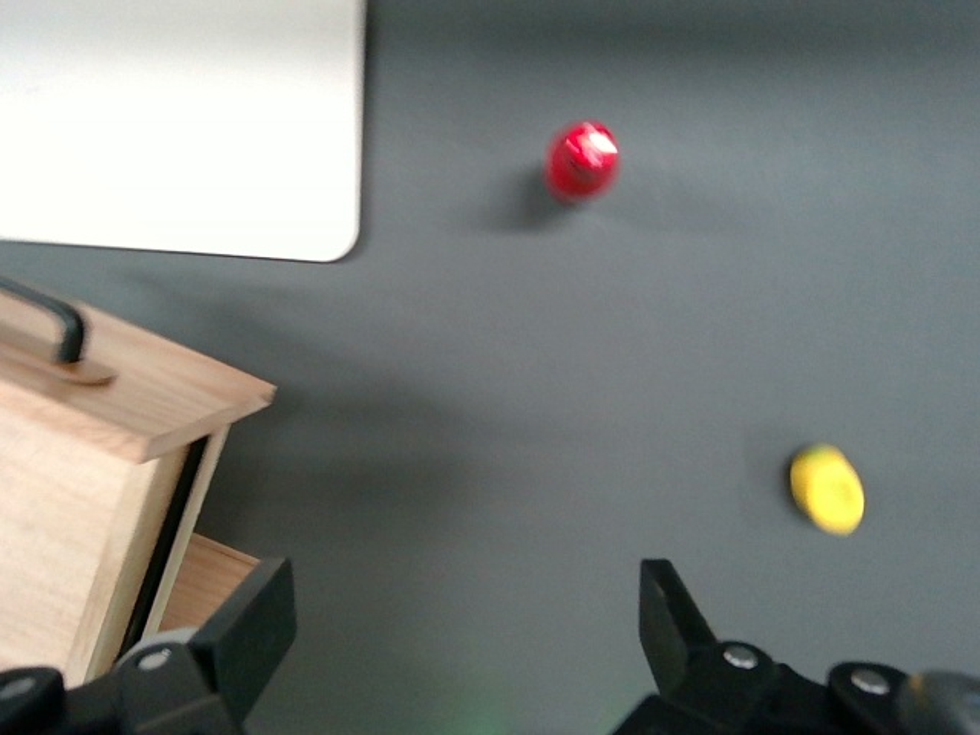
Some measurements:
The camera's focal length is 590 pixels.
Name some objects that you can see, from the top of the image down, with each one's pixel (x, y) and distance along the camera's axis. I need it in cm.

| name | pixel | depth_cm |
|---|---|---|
| white board | [227, 127] | 55.3 |
| red ball | [582, 160] | 37.7 |
| wooden box | [109, 457] | 39.5 |
| yellow ball | [824, 484] | 56.6 |

